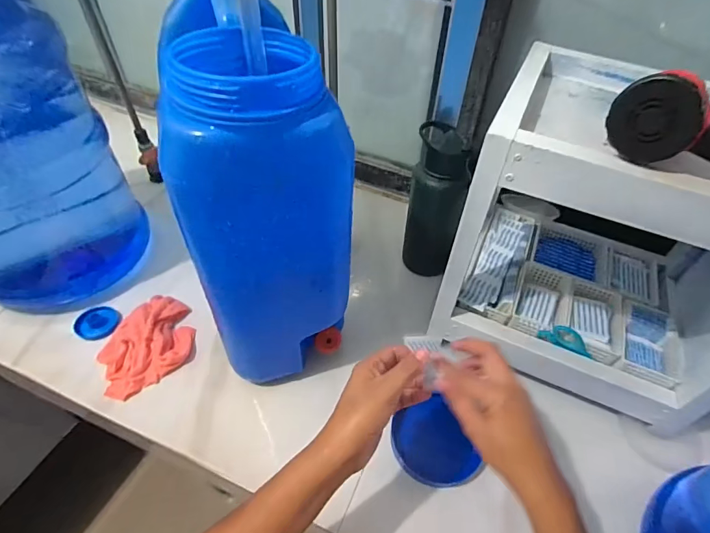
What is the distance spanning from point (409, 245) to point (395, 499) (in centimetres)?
38.9

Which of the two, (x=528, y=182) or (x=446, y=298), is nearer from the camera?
(x=528, y=182)

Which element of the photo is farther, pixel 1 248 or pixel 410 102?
pixel 410 102

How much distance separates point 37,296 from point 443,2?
0.743 m

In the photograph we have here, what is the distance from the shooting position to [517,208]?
738 millimetres

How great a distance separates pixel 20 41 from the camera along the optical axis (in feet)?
1.680

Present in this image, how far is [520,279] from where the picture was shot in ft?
1.983

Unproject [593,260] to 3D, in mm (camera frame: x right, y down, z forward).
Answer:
(410, -10, 672)

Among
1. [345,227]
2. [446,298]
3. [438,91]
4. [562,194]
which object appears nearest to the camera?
[562,194]

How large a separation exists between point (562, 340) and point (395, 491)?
29.4 cm

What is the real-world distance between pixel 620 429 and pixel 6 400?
1082 millimetres

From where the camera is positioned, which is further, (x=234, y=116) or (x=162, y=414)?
(x=162, y=414)

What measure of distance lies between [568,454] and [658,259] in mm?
374

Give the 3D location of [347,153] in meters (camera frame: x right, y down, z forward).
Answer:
(-0.006, -0.103, 0.374)

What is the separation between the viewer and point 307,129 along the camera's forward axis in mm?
337

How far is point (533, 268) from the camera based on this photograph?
63.7 cm

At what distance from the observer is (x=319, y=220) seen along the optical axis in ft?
1.390

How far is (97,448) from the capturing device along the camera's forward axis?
1.096 meters

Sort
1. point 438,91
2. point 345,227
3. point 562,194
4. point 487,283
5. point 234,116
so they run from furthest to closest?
1. point 438,91
2. point 487,283
3. point 345,227
4. point 562,194
5. point 234,116

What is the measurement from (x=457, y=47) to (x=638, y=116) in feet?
1.320

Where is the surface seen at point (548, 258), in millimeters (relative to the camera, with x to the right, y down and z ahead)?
(338, -14, 687)

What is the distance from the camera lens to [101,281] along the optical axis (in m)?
0.676

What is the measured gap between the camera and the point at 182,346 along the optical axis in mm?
613
